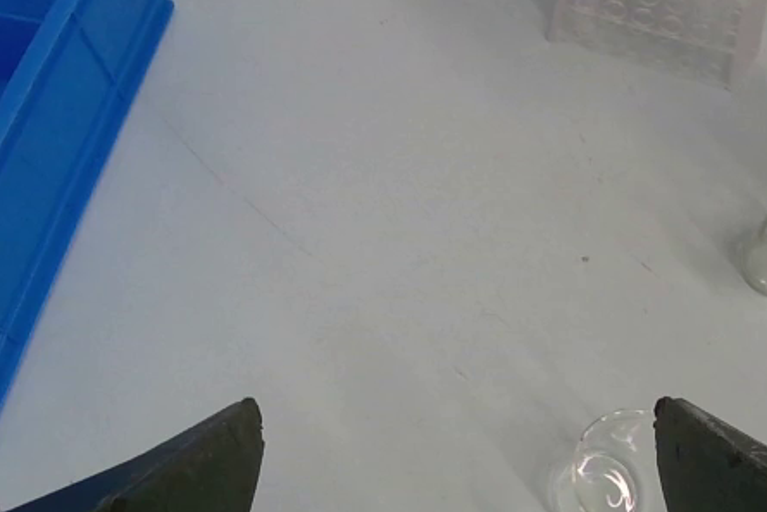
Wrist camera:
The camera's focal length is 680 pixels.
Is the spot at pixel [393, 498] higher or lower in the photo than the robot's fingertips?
lower
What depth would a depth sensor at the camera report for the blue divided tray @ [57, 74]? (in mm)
346 mm
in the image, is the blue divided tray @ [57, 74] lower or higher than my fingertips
higher
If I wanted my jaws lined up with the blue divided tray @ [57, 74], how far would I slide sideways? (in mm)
left 210 mm
